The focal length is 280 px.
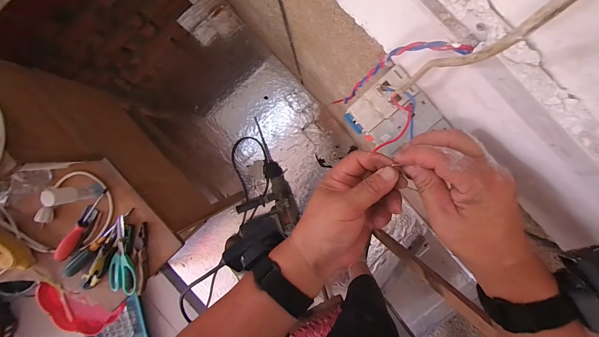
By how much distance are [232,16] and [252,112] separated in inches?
15.02

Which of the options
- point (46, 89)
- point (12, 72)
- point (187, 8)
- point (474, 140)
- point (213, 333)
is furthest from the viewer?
point (187, 8)

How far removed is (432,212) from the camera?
25.6 cm

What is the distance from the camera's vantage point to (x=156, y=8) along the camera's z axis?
37.54 inches

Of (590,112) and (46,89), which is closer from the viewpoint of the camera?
(590,112)

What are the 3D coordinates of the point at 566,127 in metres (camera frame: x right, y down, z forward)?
(0.151, -0.023, 0.159)

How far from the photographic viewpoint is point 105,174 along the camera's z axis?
638 millimetres

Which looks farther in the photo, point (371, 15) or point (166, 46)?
point (166, 46)

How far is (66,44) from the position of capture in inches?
32.12

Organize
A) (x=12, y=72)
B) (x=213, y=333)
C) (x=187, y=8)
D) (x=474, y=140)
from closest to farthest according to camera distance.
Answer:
(x=474, y=140) → (x=213, y=333) → (x=12, y=72) → (x=187, y=8)

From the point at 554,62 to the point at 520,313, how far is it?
19.6cm

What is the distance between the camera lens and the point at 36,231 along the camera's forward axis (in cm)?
67.8

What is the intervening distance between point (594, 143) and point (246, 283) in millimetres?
285

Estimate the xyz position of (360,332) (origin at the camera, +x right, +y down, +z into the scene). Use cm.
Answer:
(15.0, 40.5, 69.4)

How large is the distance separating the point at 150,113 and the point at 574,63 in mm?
1413

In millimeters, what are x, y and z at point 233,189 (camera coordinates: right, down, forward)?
(-267, 84, 1145)

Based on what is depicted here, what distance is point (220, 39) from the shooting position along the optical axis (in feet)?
3.809

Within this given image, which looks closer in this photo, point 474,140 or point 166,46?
point 474,140

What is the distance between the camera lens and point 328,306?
2.832 ft

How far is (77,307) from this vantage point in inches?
35.41

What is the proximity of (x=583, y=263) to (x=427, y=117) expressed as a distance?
0.172 meters

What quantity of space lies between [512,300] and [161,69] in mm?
1327

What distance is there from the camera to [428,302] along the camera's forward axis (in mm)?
1092
